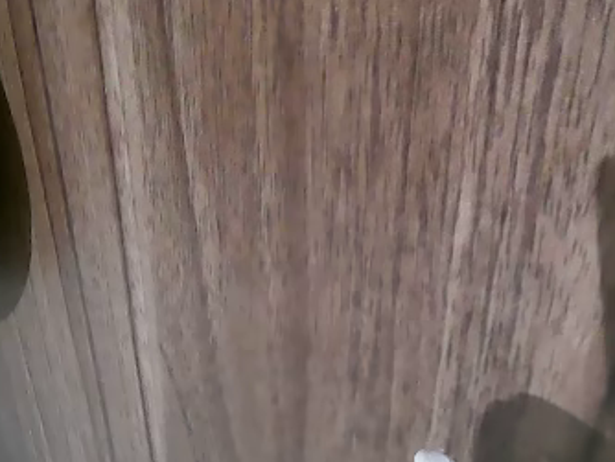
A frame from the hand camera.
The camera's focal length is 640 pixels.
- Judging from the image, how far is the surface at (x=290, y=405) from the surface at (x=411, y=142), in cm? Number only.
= 9
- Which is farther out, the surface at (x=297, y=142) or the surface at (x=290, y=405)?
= surface at (x=290, y=405)
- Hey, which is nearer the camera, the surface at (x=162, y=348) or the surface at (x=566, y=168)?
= surface at (x=566, y=168)
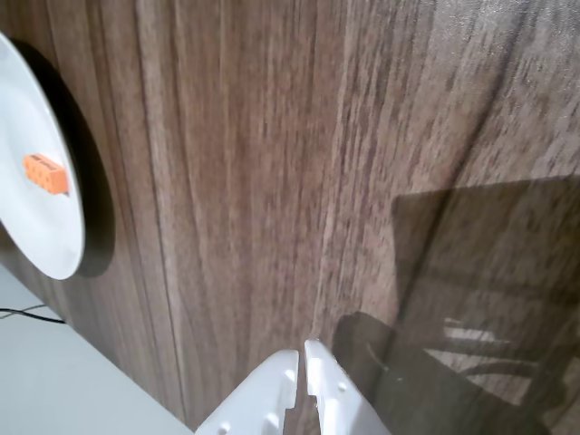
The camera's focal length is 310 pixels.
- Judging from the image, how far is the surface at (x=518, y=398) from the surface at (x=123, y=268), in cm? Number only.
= 24
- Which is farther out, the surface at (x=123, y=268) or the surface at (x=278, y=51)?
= surface at (x=123, y=268)
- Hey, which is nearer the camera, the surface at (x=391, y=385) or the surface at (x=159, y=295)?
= surface at (x=391, y=385)
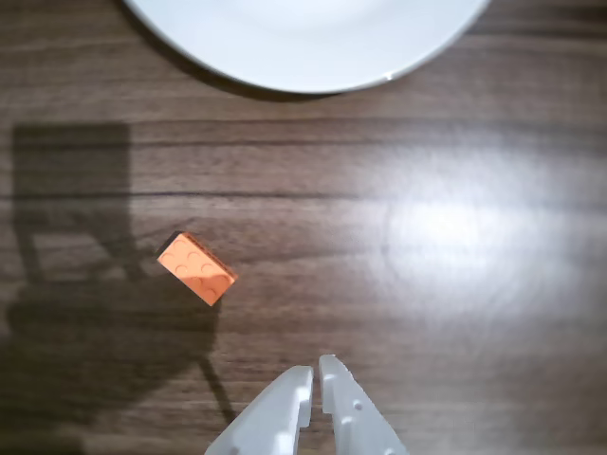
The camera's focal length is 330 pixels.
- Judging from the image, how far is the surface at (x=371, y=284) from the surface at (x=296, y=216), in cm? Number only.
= 5
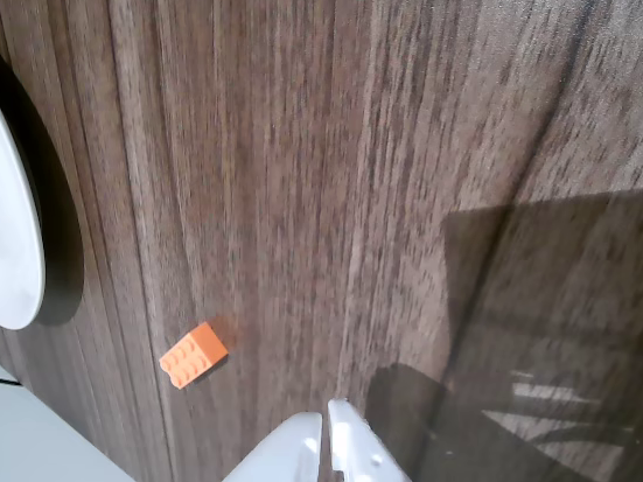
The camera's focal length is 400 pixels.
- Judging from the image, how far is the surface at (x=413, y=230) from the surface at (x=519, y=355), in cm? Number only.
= 4
